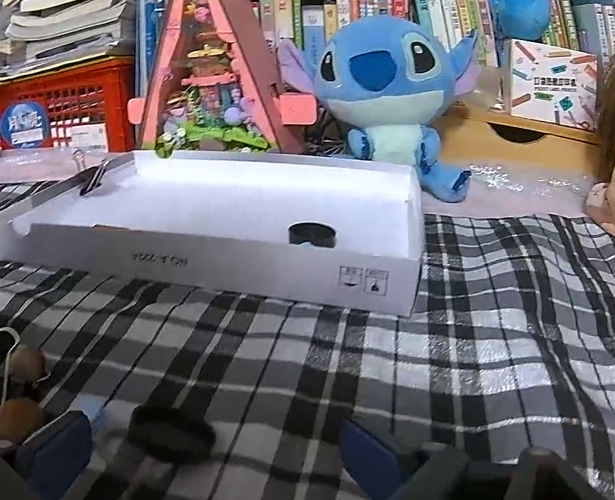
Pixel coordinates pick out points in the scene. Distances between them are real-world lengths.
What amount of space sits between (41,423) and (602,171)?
0.600 m

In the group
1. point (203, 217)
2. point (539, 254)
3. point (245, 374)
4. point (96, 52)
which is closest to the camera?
point (245, 374)

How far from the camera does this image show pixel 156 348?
22.6 cm

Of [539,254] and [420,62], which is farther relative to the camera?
[420,62]

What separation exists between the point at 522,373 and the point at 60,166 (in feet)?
1.847

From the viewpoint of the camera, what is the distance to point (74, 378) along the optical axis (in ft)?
0.663

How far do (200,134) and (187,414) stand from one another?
388mm

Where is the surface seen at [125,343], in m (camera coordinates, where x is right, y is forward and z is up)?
(-0.091, 0.228, -0.047)

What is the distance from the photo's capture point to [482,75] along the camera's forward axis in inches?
21.88

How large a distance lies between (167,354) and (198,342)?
1.7 centimetres

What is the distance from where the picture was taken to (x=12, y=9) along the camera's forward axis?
592 millimetres

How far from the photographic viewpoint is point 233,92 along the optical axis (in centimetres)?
50.0

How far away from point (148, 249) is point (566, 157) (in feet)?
1.629

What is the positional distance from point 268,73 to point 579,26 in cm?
42.2

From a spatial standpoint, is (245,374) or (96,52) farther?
(96,52)

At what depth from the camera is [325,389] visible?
0.675 ft

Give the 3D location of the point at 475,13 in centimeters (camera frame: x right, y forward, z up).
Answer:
(22.9, 55.0, 30.9)

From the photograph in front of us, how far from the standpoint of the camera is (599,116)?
0.478 m

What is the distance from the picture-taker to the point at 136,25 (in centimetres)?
56.8

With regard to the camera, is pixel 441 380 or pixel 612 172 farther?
pixel 612 172

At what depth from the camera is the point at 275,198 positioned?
1.411 ft

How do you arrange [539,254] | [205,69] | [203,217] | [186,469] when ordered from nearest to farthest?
[186,469]
[539,254]
[203,217]
[205,69]

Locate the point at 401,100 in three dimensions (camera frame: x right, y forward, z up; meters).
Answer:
(0.094, 0.450, 0.145)
